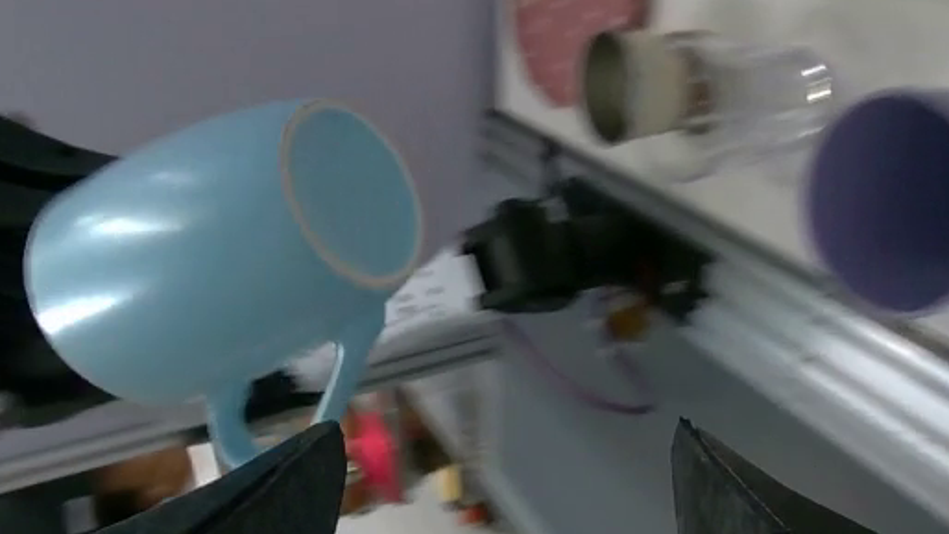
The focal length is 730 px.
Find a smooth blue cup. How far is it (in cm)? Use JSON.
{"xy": [252, 239], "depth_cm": 19.8}
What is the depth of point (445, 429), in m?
1.258
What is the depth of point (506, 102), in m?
0.793
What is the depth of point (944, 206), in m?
0.333
